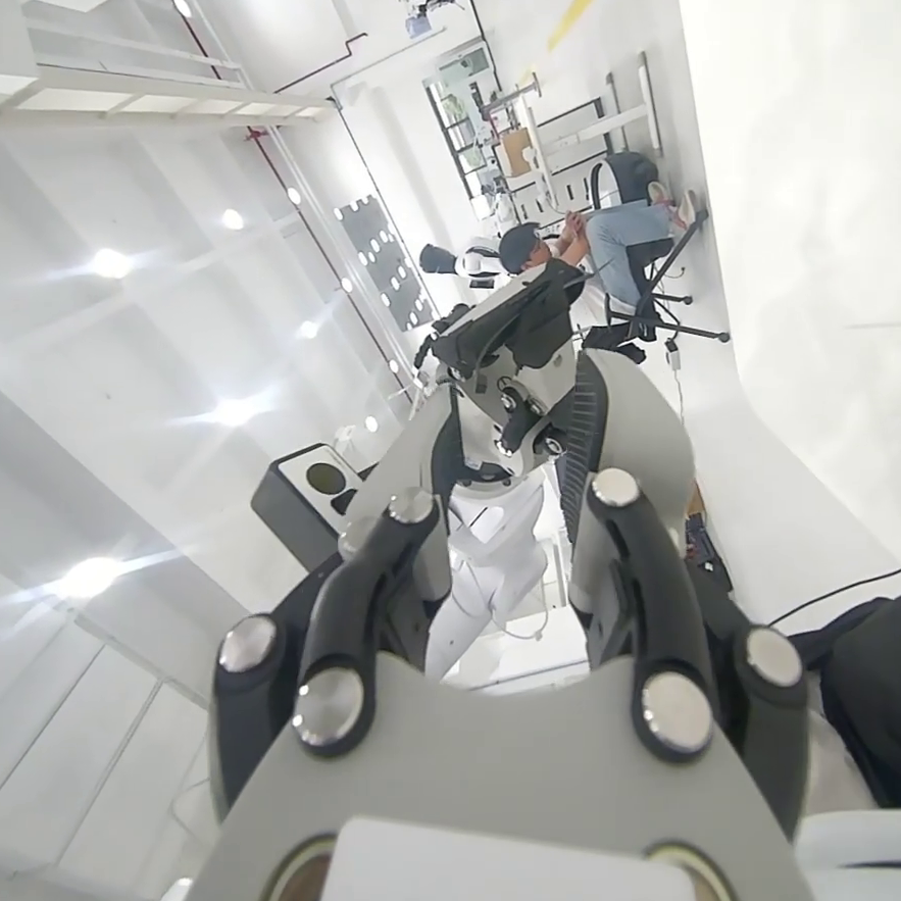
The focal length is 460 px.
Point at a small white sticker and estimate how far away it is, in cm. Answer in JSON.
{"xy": [407, 890], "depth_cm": 4.3}
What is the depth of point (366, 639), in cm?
6.5
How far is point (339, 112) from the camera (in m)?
5.914
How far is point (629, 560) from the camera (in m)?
0.077
